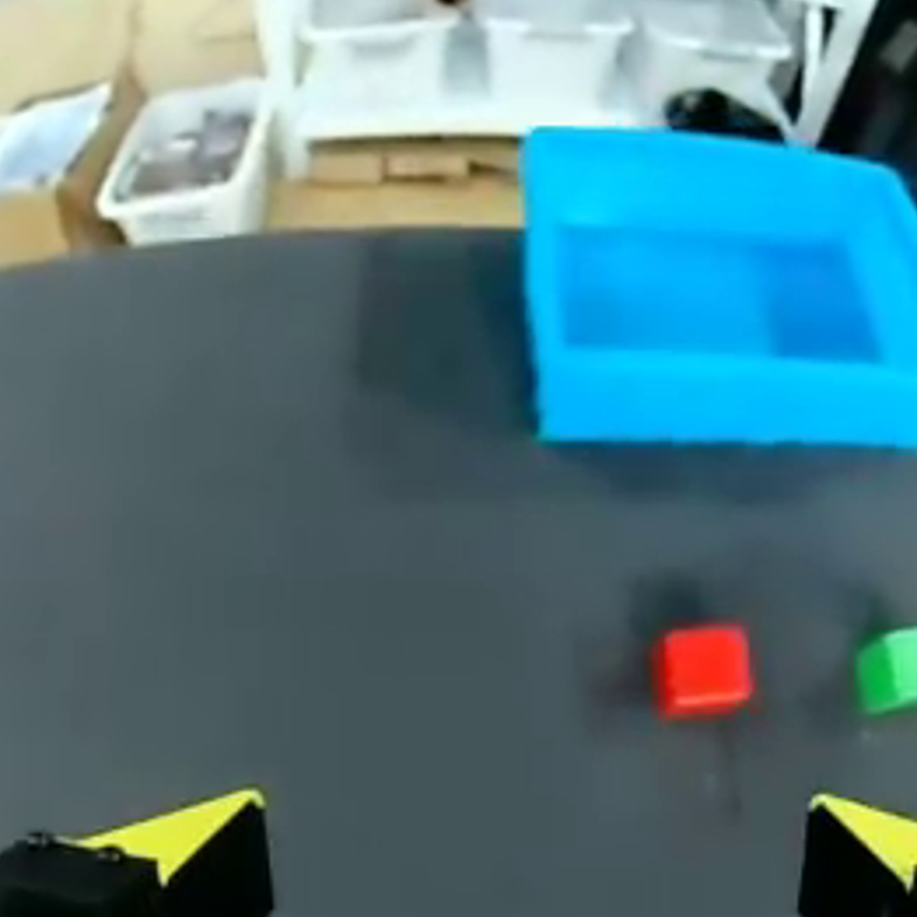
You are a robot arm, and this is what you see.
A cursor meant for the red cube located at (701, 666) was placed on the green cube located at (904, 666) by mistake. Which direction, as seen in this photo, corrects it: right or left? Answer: left
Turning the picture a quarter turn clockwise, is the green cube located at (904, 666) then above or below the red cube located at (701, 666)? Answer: below
